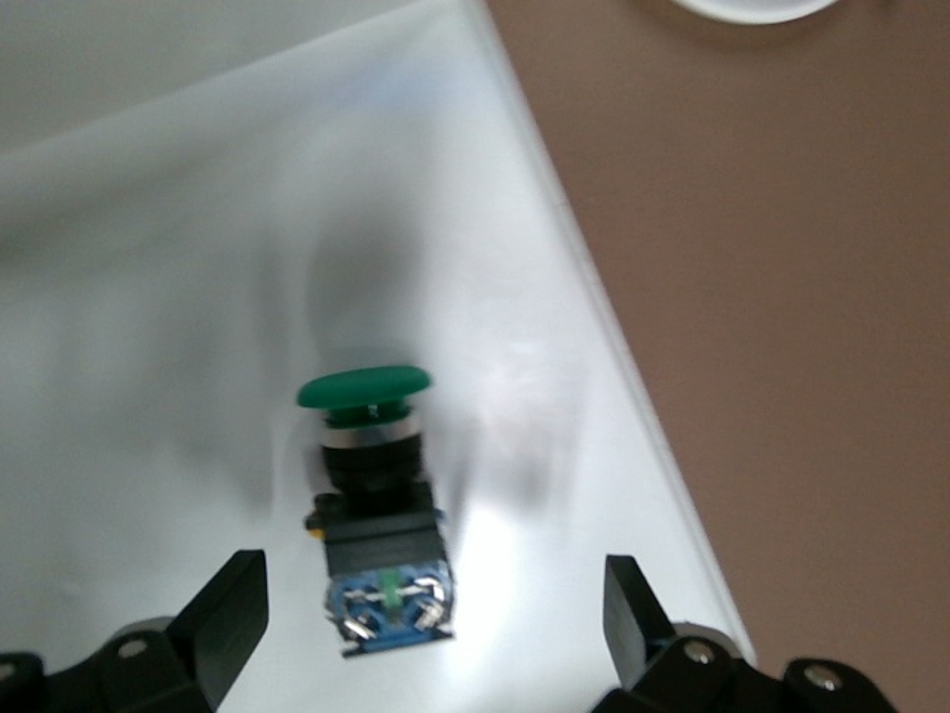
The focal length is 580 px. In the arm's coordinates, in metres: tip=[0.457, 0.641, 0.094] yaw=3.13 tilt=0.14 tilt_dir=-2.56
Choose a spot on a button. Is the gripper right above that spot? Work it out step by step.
Button: at (370, 484)
Spot straight below the gripper: (439, 556)
Error right in the image: about -0.020 m
Error up in the image: about 0.020 m
Image right, in the arm's axes = (cos(yaw), sin(yaw)) = (cos(3.13), sin(3.13)) = (-1.000, 0.012)
Image up, in the arm's axes = (-sin(yaw), cos(yaw)) = (-0.012, -1.000)
Move = error right * image right + error up * image up = -0.020 * (-1.000, 0.012) + 0.020 * (-0.012, -1.000) = (0.020, -0.020) m
Target = tip + move = (0.457, 0.641) + (0.020, -0.020) = (0.477, 0.621) m
Length of the move = sqrt(0.020^2 + (-0.020)^2) = 0.028 m
Lined up (within 0.02 m)? 0.028 >= 0.02, so no
